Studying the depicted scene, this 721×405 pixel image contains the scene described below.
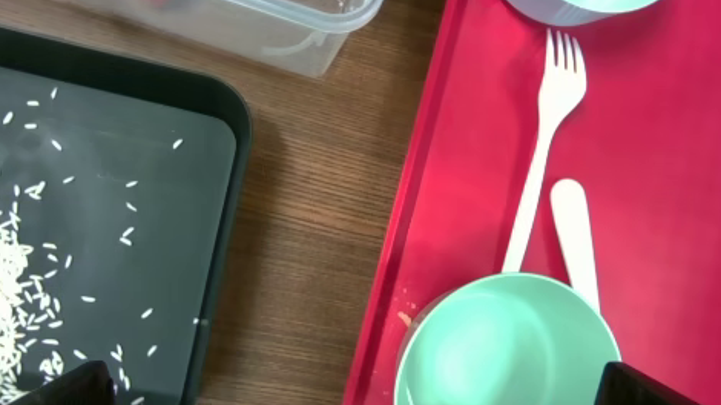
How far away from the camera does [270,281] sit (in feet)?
0.891

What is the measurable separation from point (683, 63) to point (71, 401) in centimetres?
37.5

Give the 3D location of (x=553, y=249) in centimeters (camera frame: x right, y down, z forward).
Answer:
(11.5, 2.8, 29.8)

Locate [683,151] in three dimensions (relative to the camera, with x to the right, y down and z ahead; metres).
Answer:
(0.208, -0.033, 0.320)

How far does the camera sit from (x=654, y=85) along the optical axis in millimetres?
319

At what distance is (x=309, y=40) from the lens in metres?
0.218

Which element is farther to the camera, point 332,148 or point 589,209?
point 589,209

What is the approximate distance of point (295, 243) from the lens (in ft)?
0.903

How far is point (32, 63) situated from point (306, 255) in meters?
0.167

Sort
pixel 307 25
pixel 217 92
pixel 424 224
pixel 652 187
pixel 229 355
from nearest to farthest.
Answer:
pixel 307 25 → pixel 217 92 → pixel 229 355 → pixel 424 224 → pixel 652 187

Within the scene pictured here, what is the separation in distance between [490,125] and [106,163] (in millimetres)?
214

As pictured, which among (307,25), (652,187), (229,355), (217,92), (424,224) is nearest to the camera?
(307,25)

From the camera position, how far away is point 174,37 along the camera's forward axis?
0.888ft

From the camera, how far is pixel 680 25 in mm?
325

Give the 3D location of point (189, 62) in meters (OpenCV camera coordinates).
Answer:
(-0.093, -0.076, 0.272)

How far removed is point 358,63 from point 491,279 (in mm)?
142

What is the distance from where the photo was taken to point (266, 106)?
0.278m

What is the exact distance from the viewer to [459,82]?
29.6 cm

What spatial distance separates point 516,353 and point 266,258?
15.2 centimetres

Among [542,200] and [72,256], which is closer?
[72,256]

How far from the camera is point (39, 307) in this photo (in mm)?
247

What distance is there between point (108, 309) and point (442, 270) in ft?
0.591

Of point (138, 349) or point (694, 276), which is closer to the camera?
point (138, 349)
